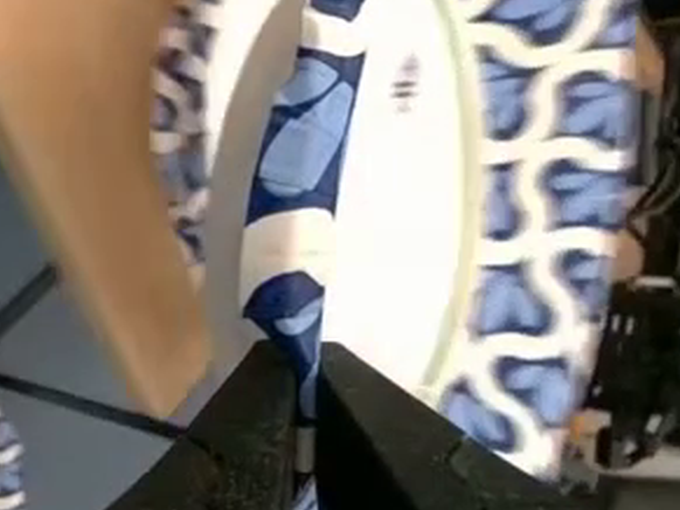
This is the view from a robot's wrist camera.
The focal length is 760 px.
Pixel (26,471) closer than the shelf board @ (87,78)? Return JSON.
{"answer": false}

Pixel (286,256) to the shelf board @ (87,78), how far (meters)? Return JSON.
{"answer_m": 0.20}

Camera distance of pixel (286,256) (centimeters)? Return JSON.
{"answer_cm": 10}

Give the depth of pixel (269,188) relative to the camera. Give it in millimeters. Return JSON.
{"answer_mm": 100}

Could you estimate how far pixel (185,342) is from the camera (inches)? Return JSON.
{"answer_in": 13}

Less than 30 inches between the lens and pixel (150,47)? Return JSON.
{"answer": true}

